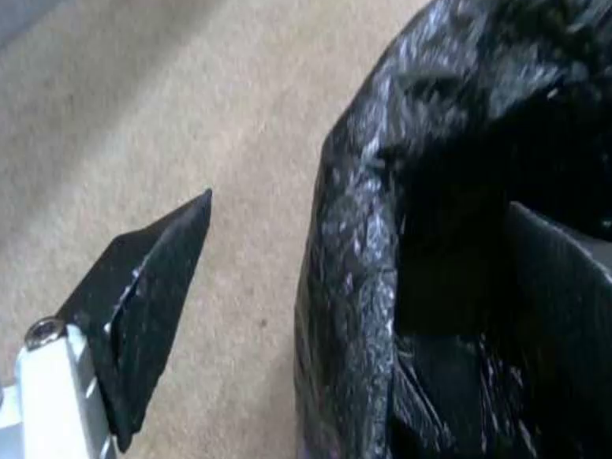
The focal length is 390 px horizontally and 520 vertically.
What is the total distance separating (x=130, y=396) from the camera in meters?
0.080

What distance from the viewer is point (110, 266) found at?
0.271 feet

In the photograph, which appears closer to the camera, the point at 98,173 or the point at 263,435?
the point at 263,435

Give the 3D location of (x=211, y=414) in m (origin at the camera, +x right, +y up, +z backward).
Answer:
(-0.079, -0.118, -0.336)

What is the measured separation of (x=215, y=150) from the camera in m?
0.419

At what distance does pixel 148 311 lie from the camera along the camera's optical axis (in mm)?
85

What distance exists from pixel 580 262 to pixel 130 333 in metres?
0.097

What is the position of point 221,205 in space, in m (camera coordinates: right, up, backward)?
(-0.086, 0.019, -0.399)

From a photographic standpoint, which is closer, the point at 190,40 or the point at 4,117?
the point at 4,117

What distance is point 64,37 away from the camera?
0.441m

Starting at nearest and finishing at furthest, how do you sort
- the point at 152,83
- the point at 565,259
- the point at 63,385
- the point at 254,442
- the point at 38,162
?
the point at 63,385, the point at 565,259, the point at 254,442, the point at 38,162, the point at 152,83

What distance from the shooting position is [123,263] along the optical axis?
0.271 ft

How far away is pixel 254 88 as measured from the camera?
45.3 cm

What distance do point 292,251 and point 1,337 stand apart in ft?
0.823

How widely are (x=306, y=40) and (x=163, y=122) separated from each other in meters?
0.192

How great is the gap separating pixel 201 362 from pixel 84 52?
0.977ft

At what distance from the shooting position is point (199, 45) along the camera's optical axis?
0.464 m

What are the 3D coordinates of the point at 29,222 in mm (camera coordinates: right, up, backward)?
(-255, 5, -368)

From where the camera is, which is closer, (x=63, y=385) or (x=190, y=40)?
(x=63, y=385)

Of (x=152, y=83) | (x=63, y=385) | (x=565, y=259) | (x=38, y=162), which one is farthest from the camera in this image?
(x=152, y=83)

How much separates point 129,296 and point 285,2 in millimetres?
489

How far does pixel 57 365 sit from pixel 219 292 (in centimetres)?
30.8

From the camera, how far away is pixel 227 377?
34.6 cm
